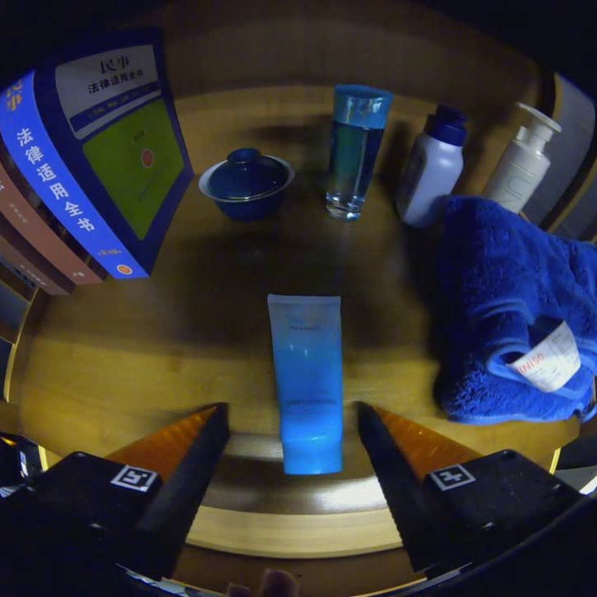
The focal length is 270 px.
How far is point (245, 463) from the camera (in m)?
0.134
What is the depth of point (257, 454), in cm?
13.7
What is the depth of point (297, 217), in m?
0.229
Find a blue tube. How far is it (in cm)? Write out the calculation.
Location: (307, 316)
Opposite edges: (277, 385), (341, 382)
Apparent span = sqrt((341 - 277)**2 + (385 - 382)**2) = 64 px
True span ~ 3.5 cm
Distance = focal length * true span / apparent span = 270 * 3.5 / 64 = 14.8 cm
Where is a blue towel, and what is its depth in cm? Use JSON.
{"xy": [524, 283], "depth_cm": 10.5}
